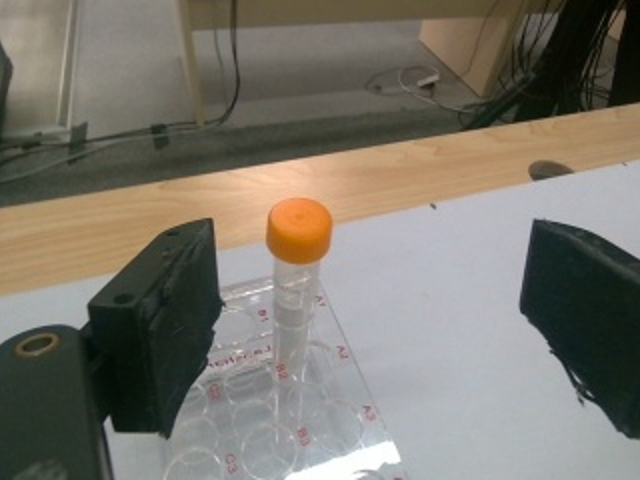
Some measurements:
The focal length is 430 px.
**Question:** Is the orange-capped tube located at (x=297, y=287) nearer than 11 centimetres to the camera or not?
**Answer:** No.

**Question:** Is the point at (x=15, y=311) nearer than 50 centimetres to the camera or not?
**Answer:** Yes.

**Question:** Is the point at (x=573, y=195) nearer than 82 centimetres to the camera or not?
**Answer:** Yes.

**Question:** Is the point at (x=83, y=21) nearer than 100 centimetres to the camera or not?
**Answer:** No.

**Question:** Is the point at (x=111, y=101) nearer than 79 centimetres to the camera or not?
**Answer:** No.

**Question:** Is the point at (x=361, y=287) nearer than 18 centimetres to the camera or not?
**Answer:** No.

